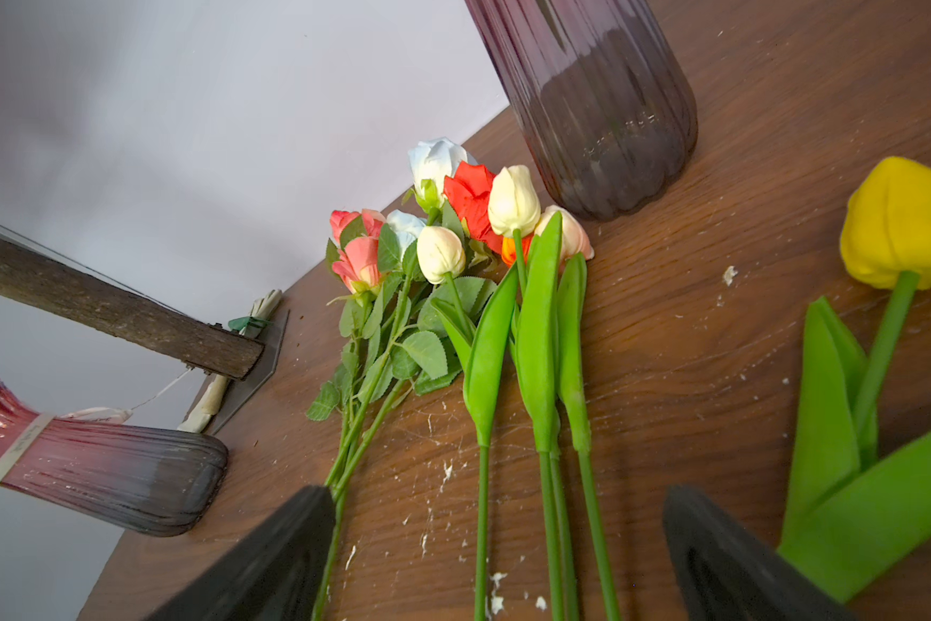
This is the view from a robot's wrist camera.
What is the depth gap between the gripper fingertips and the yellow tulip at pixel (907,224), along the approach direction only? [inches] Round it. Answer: 2 in
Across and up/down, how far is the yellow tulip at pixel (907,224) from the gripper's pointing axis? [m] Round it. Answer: Right 0.14 m / up 0.06 m
